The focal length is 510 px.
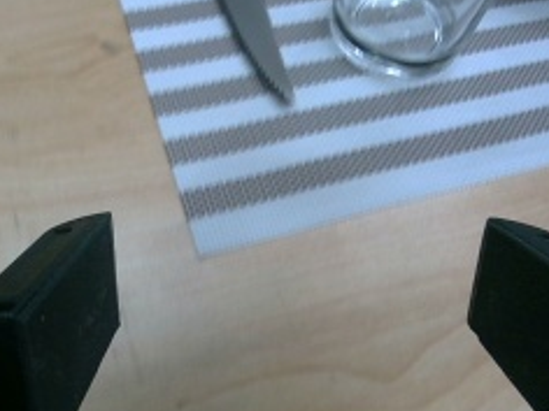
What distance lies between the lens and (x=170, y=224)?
0.17m

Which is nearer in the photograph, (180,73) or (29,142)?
(29,142)

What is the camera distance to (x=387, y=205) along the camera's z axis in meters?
0.19

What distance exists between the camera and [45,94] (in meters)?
0.19

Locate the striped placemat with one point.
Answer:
(454,103)

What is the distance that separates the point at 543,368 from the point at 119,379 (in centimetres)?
11.7

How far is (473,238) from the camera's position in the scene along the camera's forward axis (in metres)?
0.19

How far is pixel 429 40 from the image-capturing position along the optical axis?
0.23m

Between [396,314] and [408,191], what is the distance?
48 mm

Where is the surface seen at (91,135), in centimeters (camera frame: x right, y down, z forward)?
(-6.9, -2.6, 18.7)

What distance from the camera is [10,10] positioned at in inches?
8.28

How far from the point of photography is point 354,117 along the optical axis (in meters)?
0.20

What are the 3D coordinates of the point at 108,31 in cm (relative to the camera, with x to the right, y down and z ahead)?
(-7.0, -7.2, 21.0)

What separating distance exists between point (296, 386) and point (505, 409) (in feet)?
0.22

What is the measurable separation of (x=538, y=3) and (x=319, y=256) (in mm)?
168

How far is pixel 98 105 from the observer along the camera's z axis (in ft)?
0.64

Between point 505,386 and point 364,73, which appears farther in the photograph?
point 364,73

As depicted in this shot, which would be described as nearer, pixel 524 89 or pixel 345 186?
pixel 345 186
